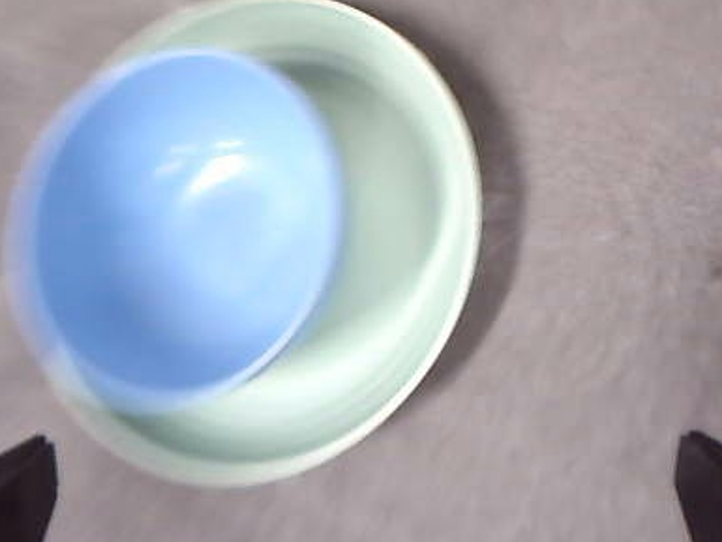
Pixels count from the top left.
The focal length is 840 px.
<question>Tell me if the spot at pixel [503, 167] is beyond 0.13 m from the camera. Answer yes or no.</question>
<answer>Yes</answer>
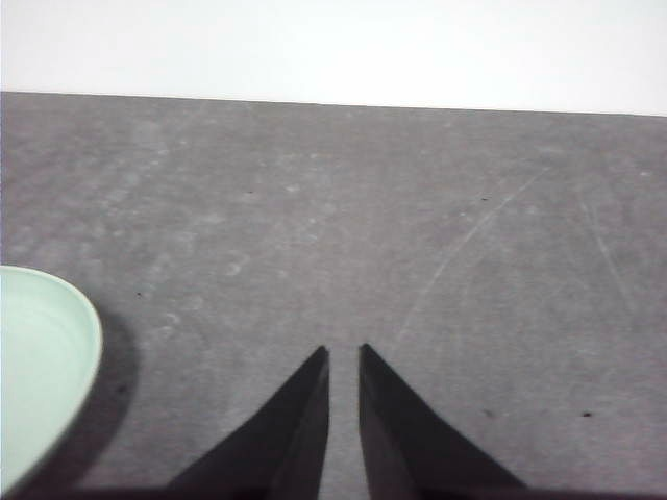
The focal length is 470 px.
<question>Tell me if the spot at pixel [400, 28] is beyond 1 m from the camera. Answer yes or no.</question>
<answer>No</answer>
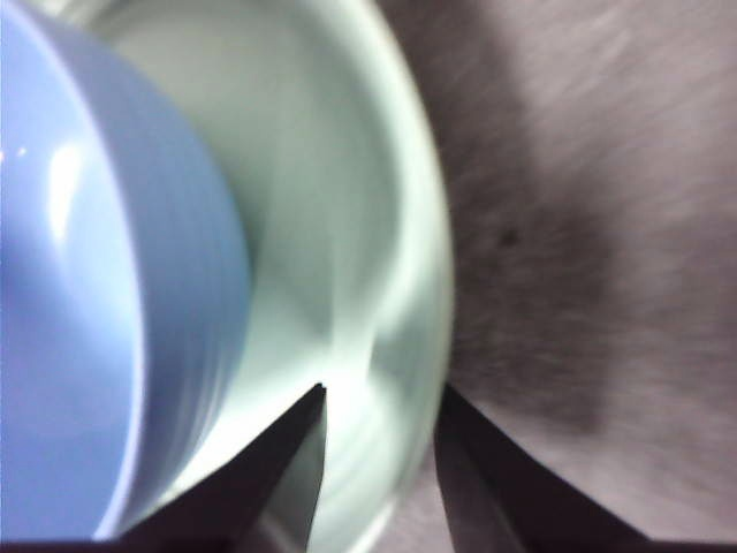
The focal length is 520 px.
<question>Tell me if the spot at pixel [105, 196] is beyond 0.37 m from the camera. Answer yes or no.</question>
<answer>No</answer>
